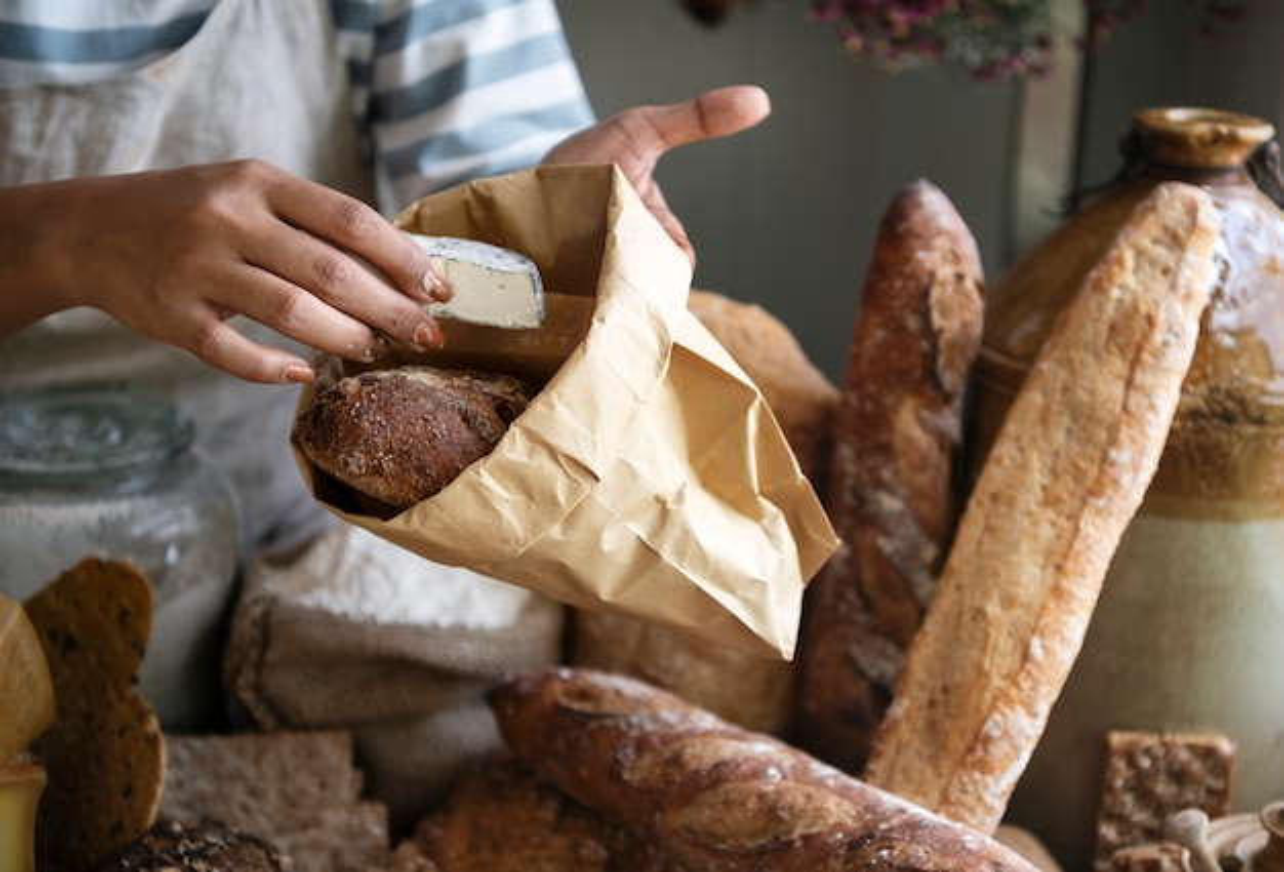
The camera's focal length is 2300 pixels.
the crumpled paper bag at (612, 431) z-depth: 119 centimeters
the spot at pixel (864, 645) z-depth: 160 centimeters
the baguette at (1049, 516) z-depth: 148 centimeters
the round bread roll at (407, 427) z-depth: 120 centimeters
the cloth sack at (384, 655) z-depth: 158 centimeters
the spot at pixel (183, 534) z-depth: 160 centimeters
